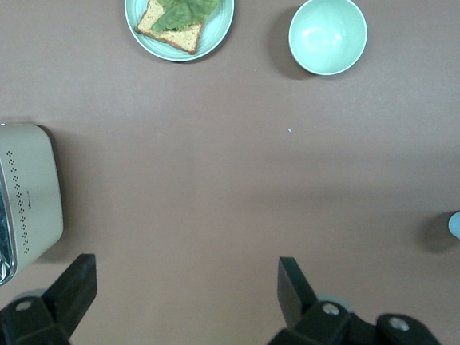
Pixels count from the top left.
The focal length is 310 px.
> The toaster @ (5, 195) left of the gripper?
Yes.
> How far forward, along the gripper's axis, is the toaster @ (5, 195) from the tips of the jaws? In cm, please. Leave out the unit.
29.0
